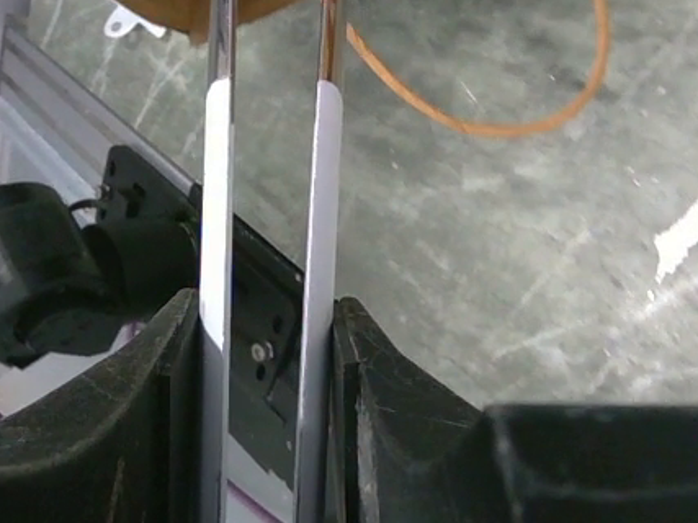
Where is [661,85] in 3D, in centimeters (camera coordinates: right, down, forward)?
(11.1, -6.3, 25.7)

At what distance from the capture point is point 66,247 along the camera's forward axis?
0.343 metres

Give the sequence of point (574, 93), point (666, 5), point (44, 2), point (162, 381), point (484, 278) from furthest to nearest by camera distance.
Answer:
point (44, 2) > point (484, 278) > point (574, 93) > point (666, 5) > point (162, 381)

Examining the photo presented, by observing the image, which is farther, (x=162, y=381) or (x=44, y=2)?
(x=44, y=2)

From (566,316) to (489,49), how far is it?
114mm

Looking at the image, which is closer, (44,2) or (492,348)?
(492,348)

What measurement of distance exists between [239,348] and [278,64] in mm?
164

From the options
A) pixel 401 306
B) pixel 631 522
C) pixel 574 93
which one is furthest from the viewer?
pixel 401 306

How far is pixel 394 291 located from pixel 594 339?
0.098 meters

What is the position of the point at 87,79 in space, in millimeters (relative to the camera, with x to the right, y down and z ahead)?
(-192, -134, 501)

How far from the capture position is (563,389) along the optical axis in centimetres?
30.1

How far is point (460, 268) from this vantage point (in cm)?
32.4

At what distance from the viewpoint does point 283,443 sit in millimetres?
411

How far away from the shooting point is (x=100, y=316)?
1.161ft

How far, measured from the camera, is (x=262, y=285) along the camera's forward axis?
0.396 metres

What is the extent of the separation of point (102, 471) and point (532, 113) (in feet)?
0.846

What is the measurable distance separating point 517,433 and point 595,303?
0.266 metres

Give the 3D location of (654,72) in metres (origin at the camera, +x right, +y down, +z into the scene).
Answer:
(0.109, -0.068, 0.257)

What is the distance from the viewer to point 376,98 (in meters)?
0.339

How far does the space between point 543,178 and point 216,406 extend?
202mm

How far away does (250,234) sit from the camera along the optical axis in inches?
16.17

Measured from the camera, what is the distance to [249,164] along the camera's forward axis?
404 millimetres

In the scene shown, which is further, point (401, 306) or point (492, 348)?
point (401, 306)
